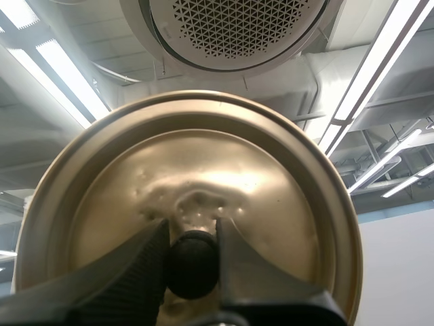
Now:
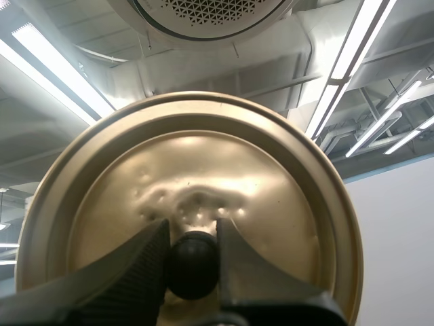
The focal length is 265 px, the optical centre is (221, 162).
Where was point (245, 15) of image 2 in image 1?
[257, 52]
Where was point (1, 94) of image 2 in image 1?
[14, 101]
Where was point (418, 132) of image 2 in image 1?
[417, 178]
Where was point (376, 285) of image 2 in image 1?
out of view
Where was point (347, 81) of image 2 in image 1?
[350, 122]
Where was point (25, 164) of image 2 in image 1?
[24, 169]
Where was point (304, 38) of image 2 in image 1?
[311, 78]
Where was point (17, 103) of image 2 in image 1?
[27, 110]
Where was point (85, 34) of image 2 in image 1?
[103, 53]
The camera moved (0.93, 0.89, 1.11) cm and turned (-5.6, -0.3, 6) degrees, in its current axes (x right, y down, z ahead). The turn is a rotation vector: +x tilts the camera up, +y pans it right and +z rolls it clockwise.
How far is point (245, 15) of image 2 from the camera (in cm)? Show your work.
In image 1: (257, 52)
Lens distortion: small
Without the rotation = (257, 52) rotated by (5.6, 0.3, -6) degrees = (247, 17)
Parallax in x = 247 - 245 = 2 px, too small to triangulate
Estimated depth ~ 127.5 cm
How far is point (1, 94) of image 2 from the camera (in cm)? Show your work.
In image 1: (14, 101)
Lens distortion: small
Without the rotation = (14, 101) rotated by (5.6, 0.3, -6) degrees = (5, 96)
Parallax in x = 5 - 1 = 4 px, too small to triangulate
Estimated depth ~ 182.2 cm
